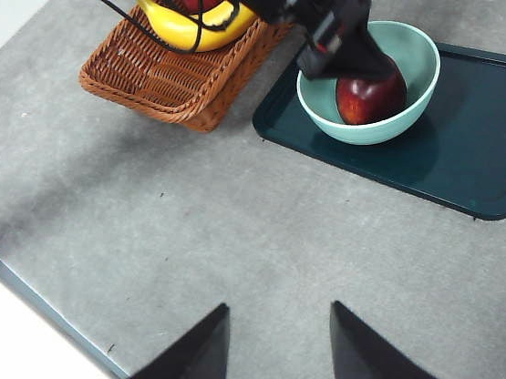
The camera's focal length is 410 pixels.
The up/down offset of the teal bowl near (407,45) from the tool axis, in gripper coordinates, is 8.2 centimetres up.
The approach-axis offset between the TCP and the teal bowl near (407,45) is 29.1 centimetres.
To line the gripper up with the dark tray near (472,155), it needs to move 16.4 centimetres to the right.
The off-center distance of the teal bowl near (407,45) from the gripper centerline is 11.4 centimetres to the right.
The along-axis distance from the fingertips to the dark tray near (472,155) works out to 24.0 centimetres.
